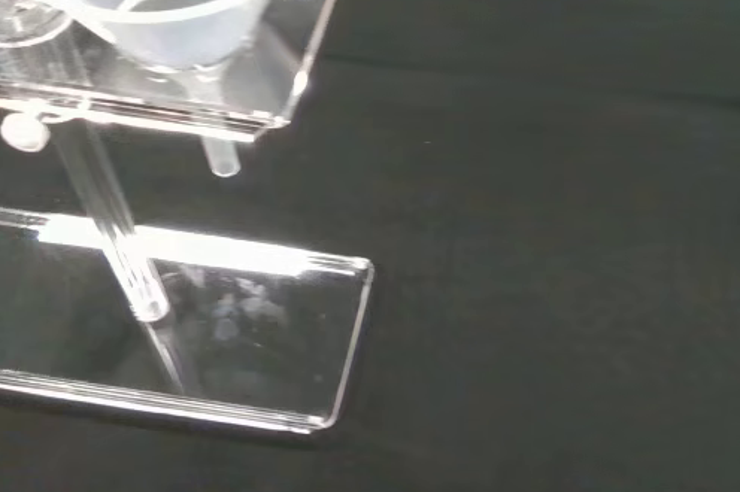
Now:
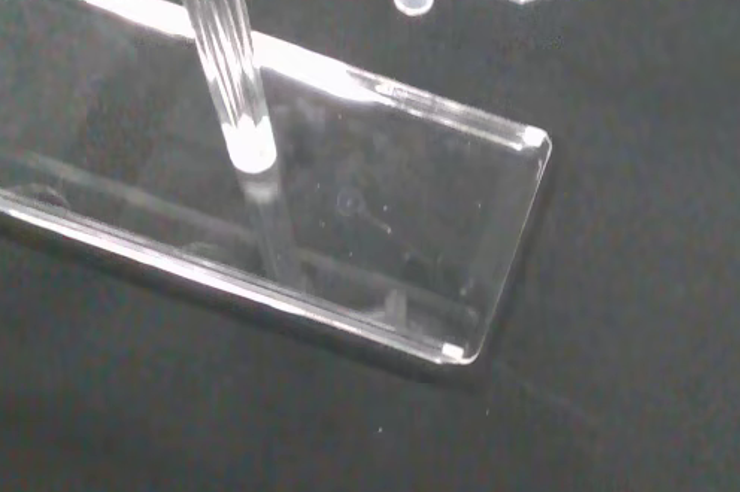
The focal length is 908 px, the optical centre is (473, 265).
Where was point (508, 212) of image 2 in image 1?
[346, 318]
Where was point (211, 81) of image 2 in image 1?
[109, 255]
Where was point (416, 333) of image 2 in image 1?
[286, 413]
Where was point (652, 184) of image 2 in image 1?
[452, 282]
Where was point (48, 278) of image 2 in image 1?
[4, 421]
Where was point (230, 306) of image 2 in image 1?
[143, 418]
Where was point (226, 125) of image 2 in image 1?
[127, 291]
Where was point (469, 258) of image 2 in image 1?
[320, 355]
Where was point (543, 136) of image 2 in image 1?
[367, 262]
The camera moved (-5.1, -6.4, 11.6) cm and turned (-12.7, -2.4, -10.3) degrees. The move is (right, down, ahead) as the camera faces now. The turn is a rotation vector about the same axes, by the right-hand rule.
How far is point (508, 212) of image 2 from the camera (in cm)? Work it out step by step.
Match in image 1: (346, 318)
Lens distortion: small
With the camera's turn undone = (346, 318) rotated by (12.7, 2.4, 10.3) degrees = (394, 96)
Parallax in y = 96 − 212 = -116 px
Pixels from centre = 96 − 265 = -169 px
Depth = (focal length × move down − pixels from centre × move ahead) / parallax = (908 × (-6.4) − (-169) × 11.6) / (-116) = (-5811.2 − (-1960.4)) / (-116) = -3850.8 / (-116) = 33.2 cm
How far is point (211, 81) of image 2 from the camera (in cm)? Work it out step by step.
Match in image 1: (109, 255)
Lens distortion: small
With the camera's turn undone = (109, 255) rotated by (12.7, 2.4, 10.3) degrees = (167, -11)
Parallax in y = -11 − 81 = -92 px
Pixels from centre = -11 − 265 = -276 px
Depth = (focal length × move down − pixels from centre × move ahead) / parallax = (908 × (-6.4) − (-276) × 11.6) / (-92) = (-5811.2 − (-3201.6)) / (-92) = -2609.6 / (-92) = 28.4 cm
